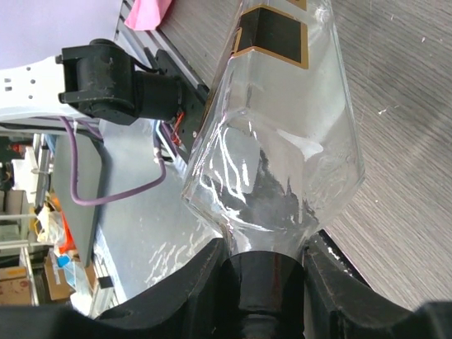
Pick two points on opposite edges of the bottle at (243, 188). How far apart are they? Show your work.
Actual span ≈ 6.1 cm
Edges: (187, 171), (332, 215)
Span in the image = √((332 - 187)² + (215 - 171)²) = 152 px
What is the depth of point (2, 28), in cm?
60.7
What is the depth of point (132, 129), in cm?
66.8
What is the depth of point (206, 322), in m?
0.102
